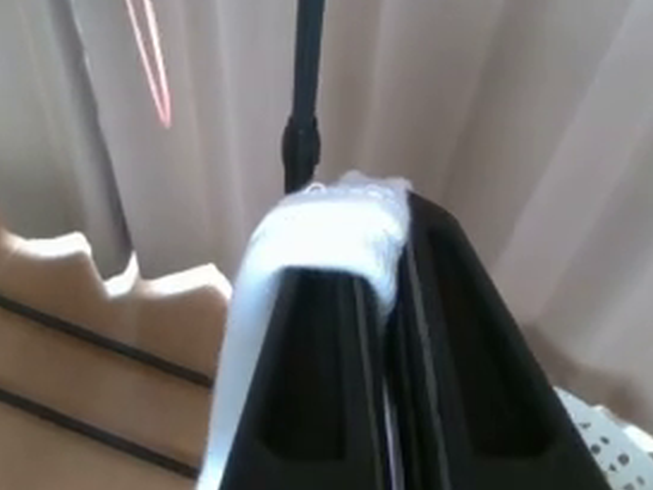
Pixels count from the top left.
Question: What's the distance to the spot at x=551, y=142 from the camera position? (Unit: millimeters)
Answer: 935 mm

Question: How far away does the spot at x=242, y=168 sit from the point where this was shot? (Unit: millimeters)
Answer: 1173 mm

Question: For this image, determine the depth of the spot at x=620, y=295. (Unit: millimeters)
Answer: 1084 mm

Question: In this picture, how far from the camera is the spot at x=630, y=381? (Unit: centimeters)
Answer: 125.3 cm

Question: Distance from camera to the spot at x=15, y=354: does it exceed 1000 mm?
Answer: yes

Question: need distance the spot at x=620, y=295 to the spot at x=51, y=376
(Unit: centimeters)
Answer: 97.4 cm

